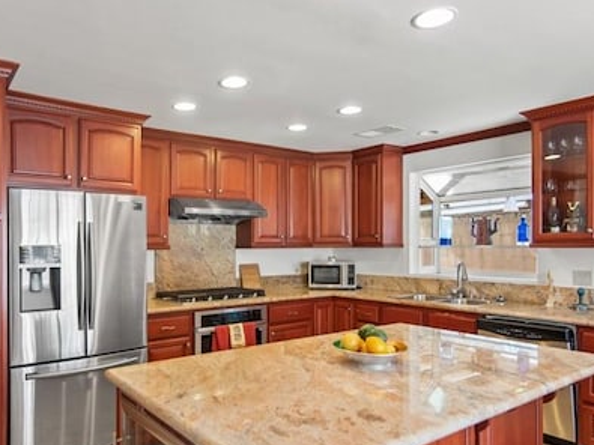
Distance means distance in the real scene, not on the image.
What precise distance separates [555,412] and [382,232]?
6.93ft

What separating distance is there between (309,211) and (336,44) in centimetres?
275

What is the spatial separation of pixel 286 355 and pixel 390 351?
448mm

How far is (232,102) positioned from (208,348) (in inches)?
75.8

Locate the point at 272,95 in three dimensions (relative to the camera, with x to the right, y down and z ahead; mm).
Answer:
(-169, -824, 3150)

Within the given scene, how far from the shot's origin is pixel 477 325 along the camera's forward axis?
147 inches

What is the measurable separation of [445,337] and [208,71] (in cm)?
191

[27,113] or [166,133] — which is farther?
[166,133]

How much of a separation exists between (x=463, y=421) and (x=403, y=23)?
1.65 metres

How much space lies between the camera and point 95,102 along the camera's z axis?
10.3 feet

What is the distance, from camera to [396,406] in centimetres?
144

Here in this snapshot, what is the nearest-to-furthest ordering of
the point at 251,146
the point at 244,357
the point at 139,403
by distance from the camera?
1. the point at 139,403
2. the point at 244,357
3. the point at 251,146

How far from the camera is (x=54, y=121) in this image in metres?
3.05

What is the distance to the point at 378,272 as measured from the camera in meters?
5.31

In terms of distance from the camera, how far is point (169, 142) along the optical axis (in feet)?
13.2

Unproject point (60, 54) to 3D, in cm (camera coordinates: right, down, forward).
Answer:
(-121, -86, 235)

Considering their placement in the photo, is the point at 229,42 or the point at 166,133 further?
the point at 166,133

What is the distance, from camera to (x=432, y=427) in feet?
4.23

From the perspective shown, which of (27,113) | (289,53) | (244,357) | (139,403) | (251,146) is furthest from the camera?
(251,146)

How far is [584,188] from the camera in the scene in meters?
3.59

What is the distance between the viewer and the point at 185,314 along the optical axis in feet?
12.1

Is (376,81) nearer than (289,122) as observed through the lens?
Yes

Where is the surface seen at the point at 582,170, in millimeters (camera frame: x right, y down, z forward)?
(1961, -352, 3592)
